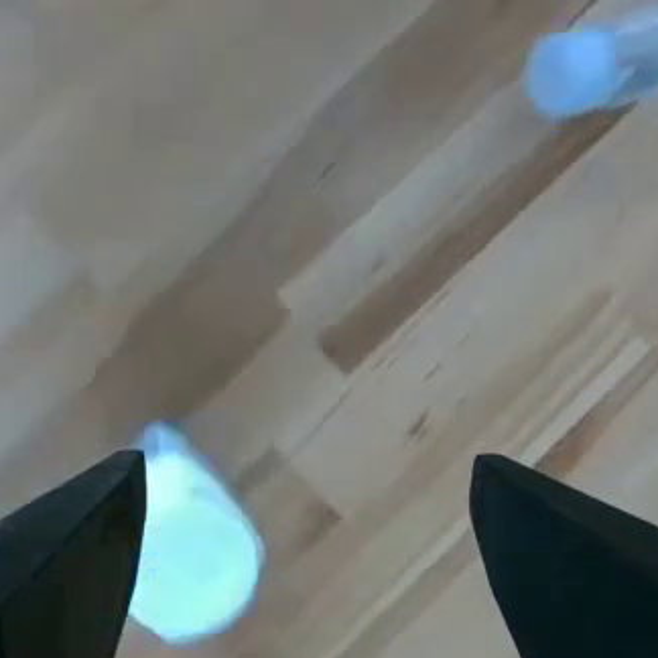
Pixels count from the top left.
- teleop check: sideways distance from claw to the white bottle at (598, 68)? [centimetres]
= right 11.6
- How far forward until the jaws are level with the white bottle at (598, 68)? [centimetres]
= 17.4
